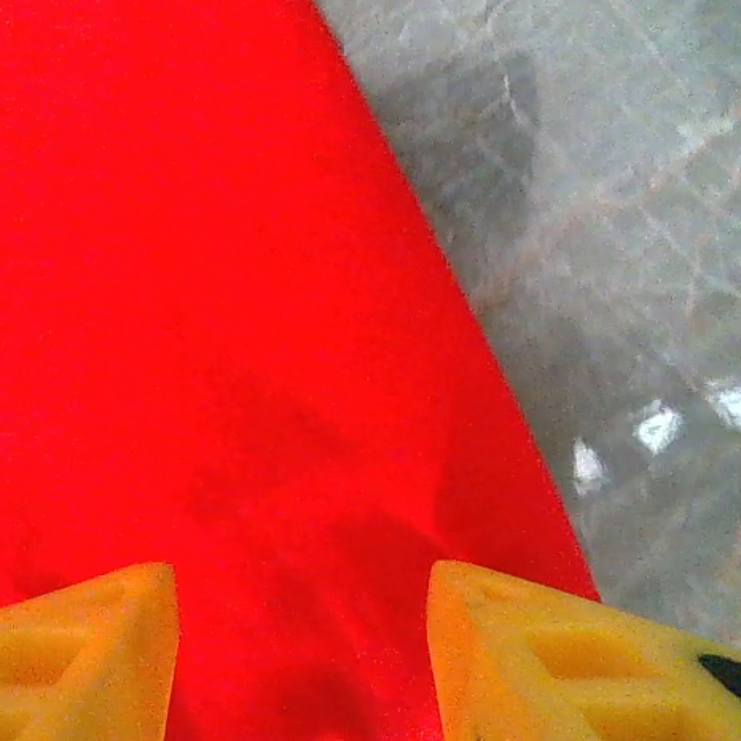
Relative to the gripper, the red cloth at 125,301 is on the left.
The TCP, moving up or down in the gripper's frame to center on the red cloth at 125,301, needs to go 37mm up.
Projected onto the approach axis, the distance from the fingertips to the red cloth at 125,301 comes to 24mm.
